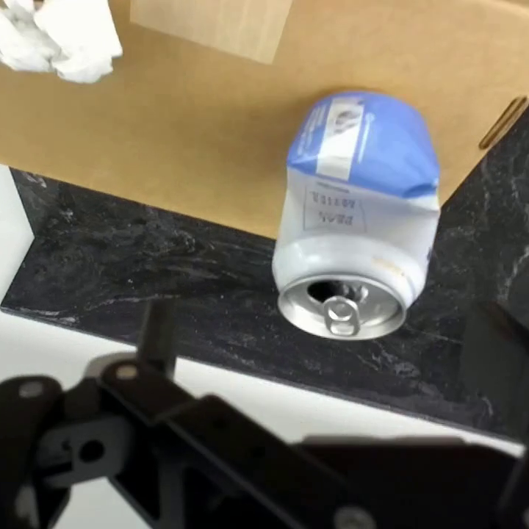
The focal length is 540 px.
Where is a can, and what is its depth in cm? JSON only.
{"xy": [360, 217], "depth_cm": 22.8}
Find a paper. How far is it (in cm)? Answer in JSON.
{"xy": [59, 39], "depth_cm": 25.3}
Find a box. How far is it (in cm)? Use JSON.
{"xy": [167, 137], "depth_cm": 33.4}
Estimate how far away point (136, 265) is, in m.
0.65
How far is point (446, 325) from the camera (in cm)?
59.9
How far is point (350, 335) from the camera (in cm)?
24.2
